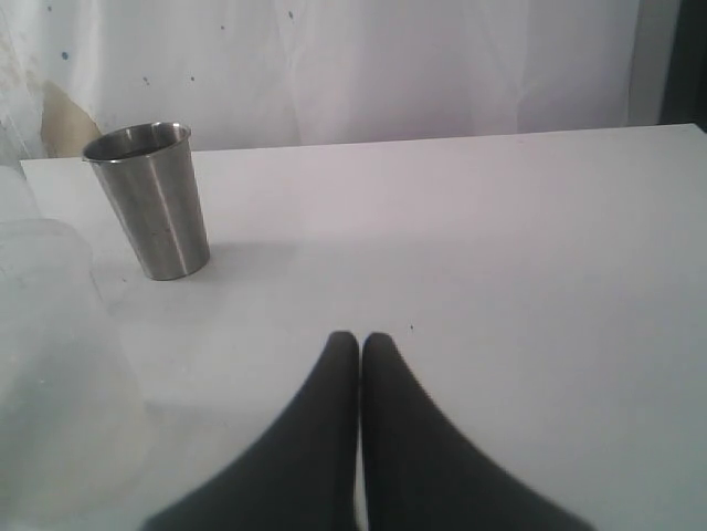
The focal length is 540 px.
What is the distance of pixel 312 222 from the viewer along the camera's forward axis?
21.11 inches

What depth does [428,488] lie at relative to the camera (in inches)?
2.53

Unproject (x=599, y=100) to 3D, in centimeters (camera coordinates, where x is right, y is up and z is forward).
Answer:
(32.2, 18.8, 71.7)

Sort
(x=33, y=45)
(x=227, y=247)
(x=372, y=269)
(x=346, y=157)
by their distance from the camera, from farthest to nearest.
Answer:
(x=33, y=45), (x=346, y=157), (x=227, y=247), (x=372, y=269)

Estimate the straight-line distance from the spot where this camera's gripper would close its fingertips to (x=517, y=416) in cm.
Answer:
20.1

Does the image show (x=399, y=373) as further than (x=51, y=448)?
No

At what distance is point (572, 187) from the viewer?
533 mm

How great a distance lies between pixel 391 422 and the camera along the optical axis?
82mm

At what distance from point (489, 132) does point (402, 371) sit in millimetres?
714

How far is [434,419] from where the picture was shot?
0.083 m

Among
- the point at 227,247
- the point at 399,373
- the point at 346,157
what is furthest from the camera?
the point at 346,157

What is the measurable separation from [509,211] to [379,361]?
0.426m

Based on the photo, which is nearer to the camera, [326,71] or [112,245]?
[112,245]

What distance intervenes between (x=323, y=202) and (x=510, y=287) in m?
0.243

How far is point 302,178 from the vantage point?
0.652 metres

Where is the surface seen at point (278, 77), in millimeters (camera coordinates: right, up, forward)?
(-106, 239, 786)

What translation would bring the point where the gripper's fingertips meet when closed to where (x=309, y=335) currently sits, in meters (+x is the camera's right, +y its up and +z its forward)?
(-0.031, -0.030, 0.256)

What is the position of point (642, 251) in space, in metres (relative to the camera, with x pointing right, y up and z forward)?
(0.220, -0.006, 0.417)

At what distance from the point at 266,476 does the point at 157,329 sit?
368 mm

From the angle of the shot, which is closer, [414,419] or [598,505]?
[414,419]

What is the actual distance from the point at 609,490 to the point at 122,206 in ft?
1.146

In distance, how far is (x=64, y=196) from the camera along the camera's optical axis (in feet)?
2.295

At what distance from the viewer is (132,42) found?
0.808 m

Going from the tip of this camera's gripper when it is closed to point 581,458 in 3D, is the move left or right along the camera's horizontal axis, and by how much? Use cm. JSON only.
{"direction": "right", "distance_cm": 10.9}

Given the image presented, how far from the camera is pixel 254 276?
1.504 ft

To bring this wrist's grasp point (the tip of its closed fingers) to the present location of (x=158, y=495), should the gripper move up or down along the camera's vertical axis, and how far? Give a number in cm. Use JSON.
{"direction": "down", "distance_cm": 9.3}

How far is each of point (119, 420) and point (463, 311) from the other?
0.225 metres
